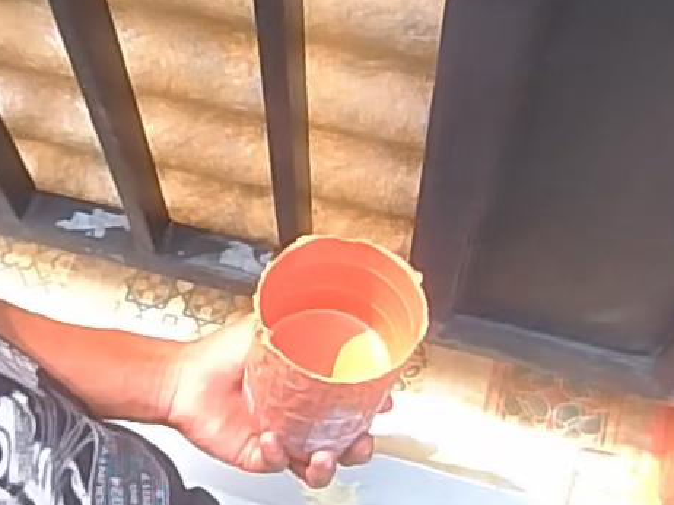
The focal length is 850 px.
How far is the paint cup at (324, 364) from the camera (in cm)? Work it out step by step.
Edges: (334, 236), (334, 456)
Actual span ≈ 12.3 cm
Span in pixels = 456 − 236 = 220 px
Distance from the camera = focal length × actual span / span in pixels = 850 × 12.3 / 220 = 47.5 cm
